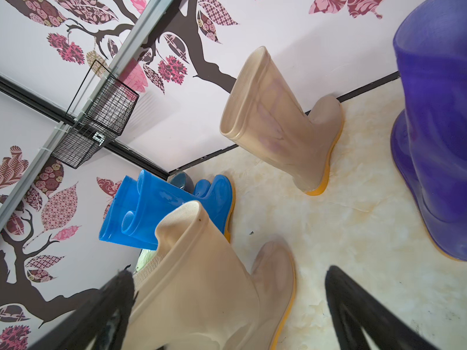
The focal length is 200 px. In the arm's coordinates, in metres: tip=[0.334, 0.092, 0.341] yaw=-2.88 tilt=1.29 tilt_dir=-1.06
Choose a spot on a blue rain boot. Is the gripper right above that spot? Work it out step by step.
Blue rain boot: pixel (132, 220)
Going straight down, the gripper lands at: (378, 332)
Offset right in the picture ≈ -0.266 m
Offset up in the picture ≈ 0.140 m
Picture right, in the arm's axes = (cos(yaw), sin(yaw)) = (cos(-2.88), sin(-2.88)) = (-0.966, -0.259)
Picture up, in the arm's axes = (-sin(yaw), cos(yaw)) = (0.259, -0.966)
Move = offset right × picture right + offset up × picture up = -0.266 × (-0.966, -0.259) + 0.140 × (0.259, -0.966) = (0.293, -0.066) m
Goal = tip + move = (0.334, 0.092) + (0.293, -0.066) = (0.627, 0.026) m
Length of the move = √(0.293² + (-0.066)²) = 0.300 m
Lined up (within 0.02 m)? 0.300 ≥ 0.02, so no
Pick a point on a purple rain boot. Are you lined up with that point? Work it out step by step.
Purple rain boot: pixel (453, 137)
Going straight down, the gripper lands at: (378, 332)
Offset right in the picture ≈ 0.142 m
Offset up in the picture ≈ 0.103 m
Picture right, in the arm's axes = (cos(yaw), sin(yaw)) = (cos(-2.88), sin(-2.88)) = (-0.966, -0.259)
Picture up, in the arm's axes = (-sin(yaw), cos(yaw)) = (0.259, -0.966)
Move = offset right × picture right + offset up × picture up = 0.142 × (-0.966, -0.259) + 0.103 × (0.259, -0.966) = (-0.110, -0.136) m
Goal = tip + move = (0.334, 0.092) + (-0.110, -0.136) = (0.224, -0.044) m
Length of the move = √((-0.110)² + (-0.136)²) = 0.175 m
Lined up (within 0.02 m)? 0.175 ≥ 0.02, so no
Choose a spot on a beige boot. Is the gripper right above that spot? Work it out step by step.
Beige boot: pixel (292, 139)
Going straight down, the gripper lands at: (378, 332)
Offset right in the picture ≈ 0.006 m (measured in the arm's xy plane; from this camera angle, the point appears left of the landing spot)
Offset up in the picture ≈ 0.242 m
Picture right, in the arm's axes = (cos(yaw), sin(yaw)) = (cos(-2.88), sin(-2.88)) = (-0.966, -0.259)
Picture up, in the arm's axes = (-sin(yaw), cos(yaw)) = (0.259, -0.966)
Move = offset right × picture right + offset up × picture up = 0.006 × (-0.966, -0.259) + 0.242 × (0.259, -0.966) = (0.057, -0.235) m
Goal = tip + move = (0.334, 0.092) + (0.057, -0.235) = (0.391, -0.143) m
Length of the move = √(0.057² + (-0.235)²) = 0.242 m
Lined up (within 0.02 m)? 0.242 ≥ 0.02, so no
